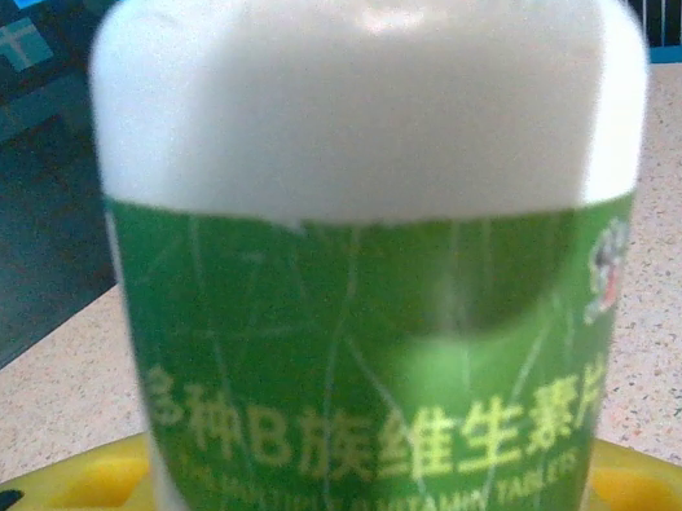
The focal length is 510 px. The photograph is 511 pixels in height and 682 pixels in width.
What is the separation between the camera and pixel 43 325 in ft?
1.60

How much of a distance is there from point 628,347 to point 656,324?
22 millimetres

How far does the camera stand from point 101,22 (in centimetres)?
47.3

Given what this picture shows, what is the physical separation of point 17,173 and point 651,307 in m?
0.50

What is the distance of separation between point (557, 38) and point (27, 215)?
51.6 centimetres

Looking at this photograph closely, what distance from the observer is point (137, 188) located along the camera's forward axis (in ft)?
0.15

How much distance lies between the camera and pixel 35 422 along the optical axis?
1.266 feet

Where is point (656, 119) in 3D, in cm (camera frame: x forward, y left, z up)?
(40.9, -26.5, 11.4)

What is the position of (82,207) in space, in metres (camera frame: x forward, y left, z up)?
(0.491, 0.248, 0.046)

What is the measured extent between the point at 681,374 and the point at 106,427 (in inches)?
13.82

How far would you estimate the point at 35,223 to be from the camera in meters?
0.47

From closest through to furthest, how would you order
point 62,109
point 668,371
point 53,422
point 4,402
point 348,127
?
point 348,127
point 668,371
point 53,422
point 4,402
point 62,109

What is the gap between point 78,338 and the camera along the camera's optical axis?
464 mm

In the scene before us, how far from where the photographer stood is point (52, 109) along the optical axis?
460 millimetres

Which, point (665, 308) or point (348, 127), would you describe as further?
point (665, 308)

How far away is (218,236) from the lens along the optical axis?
0.04 m

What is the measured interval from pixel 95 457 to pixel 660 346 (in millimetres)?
262

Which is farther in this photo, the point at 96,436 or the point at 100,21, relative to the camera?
the point at 100,21

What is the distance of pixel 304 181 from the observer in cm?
4.2

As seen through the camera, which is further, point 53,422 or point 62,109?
point 62,109

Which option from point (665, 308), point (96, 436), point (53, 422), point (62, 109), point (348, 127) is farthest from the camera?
point (62, 109)

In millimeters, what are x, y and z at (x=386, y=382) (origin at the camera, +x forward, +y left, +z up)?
(45, -4, -11)

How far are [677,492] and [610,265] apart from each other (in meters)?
0.04
